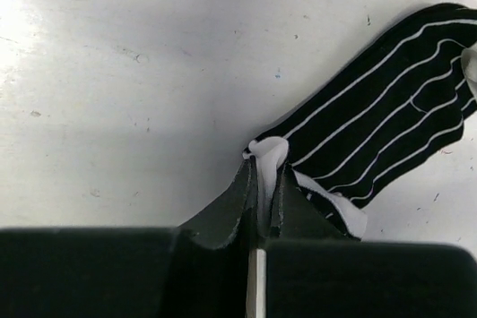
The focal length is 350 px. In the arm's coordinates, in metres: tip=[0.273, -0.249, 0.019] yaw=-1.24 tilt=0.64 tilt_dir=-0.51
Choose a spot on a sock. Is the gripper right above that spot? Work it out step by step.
Sock: at (449, 62)
Where the gripper would land: (260, 156)
Offset right in the image ≈ 0.099 m
Offset up in the image ≈ 0.034 m
Image right, in the arm's axes = (cos(yaw), sin(yaw)) = (cos(-1.24), sin(-1.24)) = (0.325, -0.946)
Image up, in the arm's axes = (-sin(yaw), cos(yaw)) = (0.946, 0.325)
Move = offset right × image right + offset up × image up = 0.099 × (0.325, -0.946) + 0.034 × (0.946, 0.325) = (0.064, -0.083) m
New position = tip + move = (0.273, -0.249) + (0.064, -0.083) = (0.337, -0.332) m
Distance to move = √(0.064² + (-0.083)²) = 0.105 m
Lined up (within 0.02 m)? 0.105 ≥ 0.02, so no
